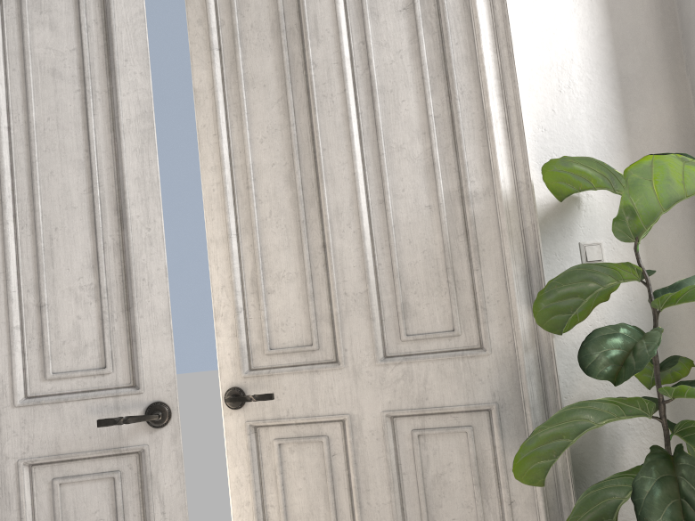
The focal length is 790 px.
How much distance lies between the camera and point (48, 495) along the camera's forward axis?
233 cm

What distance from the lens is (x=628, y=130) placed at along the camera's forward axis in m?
2.68

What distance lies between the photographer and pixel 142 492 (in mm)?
2369

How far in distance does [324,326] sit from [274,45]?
3.39ft

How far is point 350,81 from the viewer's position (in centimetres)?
276

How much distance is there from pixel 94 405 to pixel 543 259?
4.79ft

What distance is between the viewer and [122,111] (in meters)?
2.47

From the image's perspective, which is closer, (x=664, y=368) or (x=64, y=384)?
(x=664, y=368)

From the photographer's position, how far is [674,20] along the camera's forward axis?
2.75m

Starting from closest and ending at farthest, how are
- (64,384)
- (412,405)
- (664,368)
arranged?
1. (664,368)
2. (64,384)
3. (412,405)

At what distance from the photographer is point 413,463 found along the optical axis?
263cm

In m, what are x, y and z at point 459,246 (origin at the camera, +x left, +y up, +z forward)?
(-0.37, 0.05, 2.64)

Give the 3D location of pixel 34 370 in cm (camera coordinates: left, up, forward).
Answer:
(95, -33, 236)

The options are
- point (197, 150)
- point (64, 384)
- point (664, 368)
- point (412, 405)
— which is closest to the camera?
point (664, 368)

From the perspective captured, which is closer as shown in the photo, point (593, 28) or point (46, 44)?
point (46, 44)

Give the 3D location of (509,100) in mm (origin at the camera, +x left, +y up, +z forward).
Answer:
(-528, 525, 2605)

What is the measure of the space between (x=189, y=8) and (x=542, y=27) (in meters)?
1.28

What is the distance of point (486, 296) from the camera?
2585 millimetres

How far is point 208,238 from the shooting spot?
2853mm

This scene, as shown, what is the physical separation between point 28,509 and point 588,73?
2.25m

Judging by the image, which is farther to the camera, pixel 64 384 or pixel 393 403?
pixel 393 403

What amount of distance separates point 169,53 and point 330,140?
130 ft

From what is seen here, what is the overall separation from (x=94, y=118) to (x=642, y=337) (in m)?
1.74
